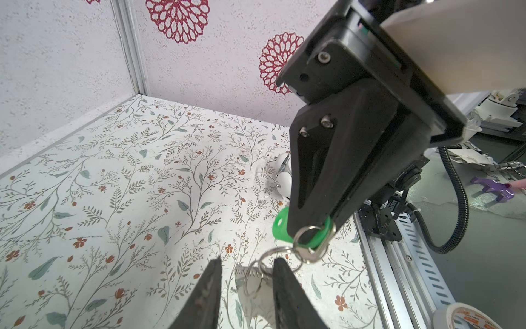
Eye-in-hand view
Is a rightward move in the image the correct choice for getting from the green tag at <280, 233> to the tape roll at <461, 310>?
yes
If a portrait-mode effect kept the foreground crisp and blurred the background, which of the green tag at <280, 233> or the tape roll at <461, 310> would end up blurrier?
the tape roll
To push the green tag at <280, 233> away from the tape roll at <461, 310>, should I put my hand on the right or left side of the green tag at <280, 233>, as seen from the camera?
right
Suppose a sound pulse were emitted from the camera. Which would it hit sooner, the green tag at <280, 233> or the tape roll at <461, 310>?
the green tag
